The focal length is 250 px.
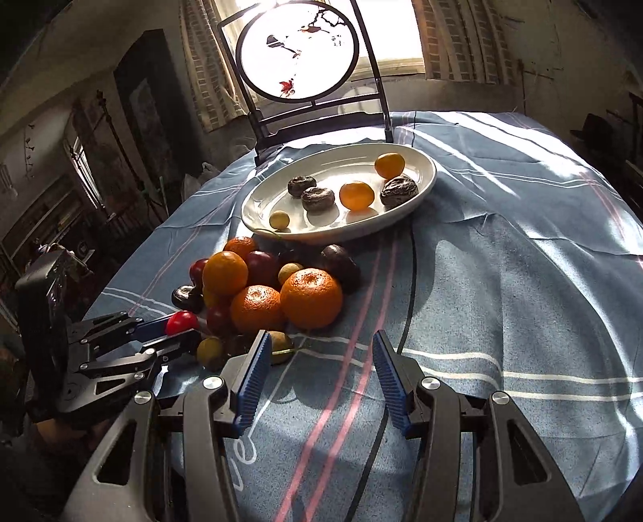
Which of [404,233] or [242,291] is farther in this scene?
[404,233]

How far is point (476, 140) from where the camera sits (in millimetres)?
385

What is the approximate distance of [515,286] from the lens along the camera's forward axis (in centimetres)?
15.2

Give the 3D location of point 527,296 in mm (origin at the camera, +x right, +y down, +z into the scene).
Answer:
(156, 18, 141)

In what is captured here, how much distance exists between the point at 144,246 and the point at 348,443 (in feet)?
1.760

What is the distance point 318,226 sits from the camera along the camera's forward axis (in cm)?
27.6

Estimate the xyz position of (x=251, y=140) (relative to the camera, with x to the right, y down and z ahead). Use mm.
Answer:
(-432, -796, 1285)

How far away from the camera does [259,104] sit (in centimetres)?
118.5

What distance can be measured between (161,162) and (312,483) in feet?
6.726

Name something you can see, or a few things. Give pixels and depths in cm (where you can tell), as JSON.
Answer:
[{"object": "large orange", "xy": [311, 299], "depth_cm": 16.3}, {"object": "black cable", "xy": [411, 302]}]

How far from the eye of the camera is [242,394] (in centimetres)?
7.5

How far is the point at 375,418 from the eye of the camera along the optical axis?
122 mm

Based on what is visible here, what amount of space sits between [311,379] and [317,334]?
36 millimetres

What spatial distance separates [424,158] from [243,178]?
1.339 feet

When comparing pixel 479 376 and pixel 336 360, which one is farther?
pixel 336 360

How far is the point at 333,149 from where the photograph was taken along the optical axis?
393 mm

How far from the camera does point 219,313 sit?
0.191 meters

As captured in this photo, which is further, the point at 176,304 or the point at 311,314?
the point at 176,304
